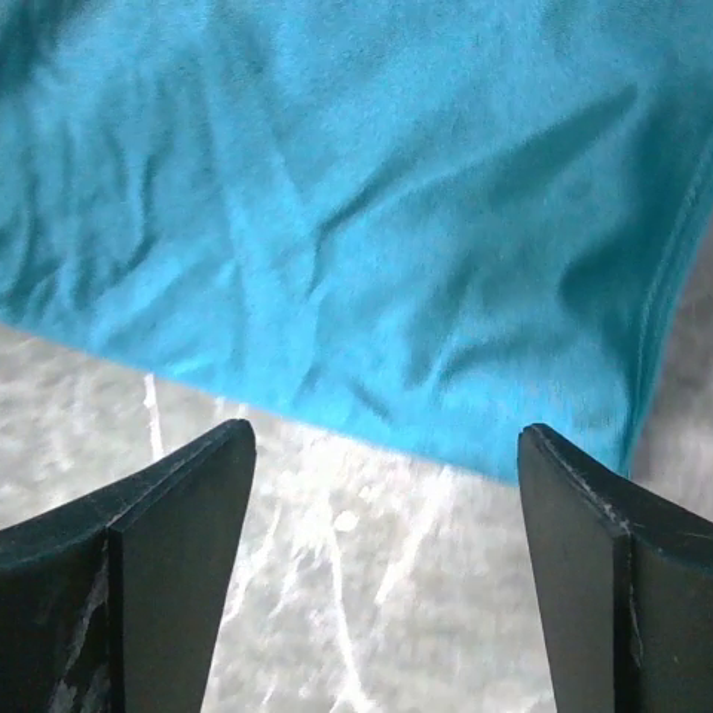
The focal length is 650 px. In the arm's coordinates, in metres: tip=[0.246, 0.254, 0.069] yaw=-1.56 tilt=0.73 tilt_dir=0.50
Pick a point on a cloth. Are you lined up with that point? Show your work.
Cloth: pixel (345, 208)
Spot straight below the gripper: (468, 371)
Offset right in the picture ≈ -0.041 m
Offset up in the picture ≈ 0.049 m
Picture right, in the arm's axes = (cos(yaw), sin(yaw)) = (cos(-1.56), sin(-1.56)) = (0.011, -1.000)
Picture up, in the arm's axes = (-sin(yaw), cos(yaw)) = (1.000, 0.011)
Move = offset right · picture right + offset up · picture up = -0.041 · (0.011, -1.000) + 0.049 · (1.000, 0.011) = (0.049, 0.042) m
New position = tip + move = (0.246, 0.254) + (0.049, 0.042) = (0.295, 0.296) m
Length of the move = √(0.049² + 0.042²) = 0.065 m
Lined up (within 0.02 m)? 0.065 ≥ 0.02, so no
